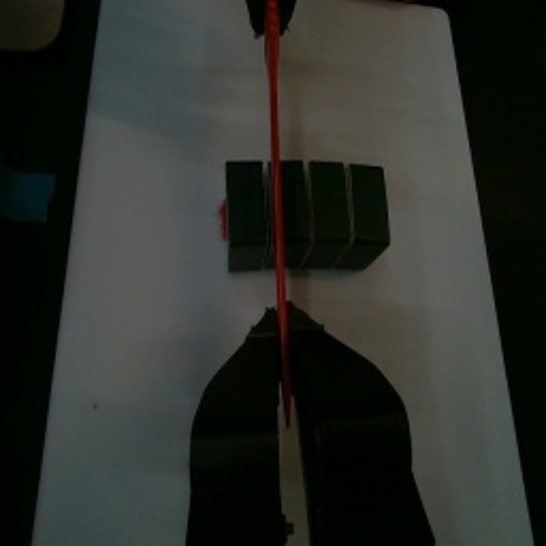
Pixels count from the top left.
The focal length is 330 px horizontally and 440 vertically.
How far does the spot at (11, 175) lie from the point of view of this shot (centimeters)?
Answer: ~19.0 cm
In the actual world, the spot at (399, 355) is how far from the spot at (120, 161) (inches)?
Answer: ~7.3 in
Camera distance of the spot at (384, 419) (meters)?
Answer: ~0.074 m
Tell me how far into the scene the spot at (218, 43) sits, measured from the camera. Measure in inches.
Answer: ~8.7 in
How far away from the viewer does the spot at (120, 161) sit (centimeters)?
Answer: ~19.7 cm
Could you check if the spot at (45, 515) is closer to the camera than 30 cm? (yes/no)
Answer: yes
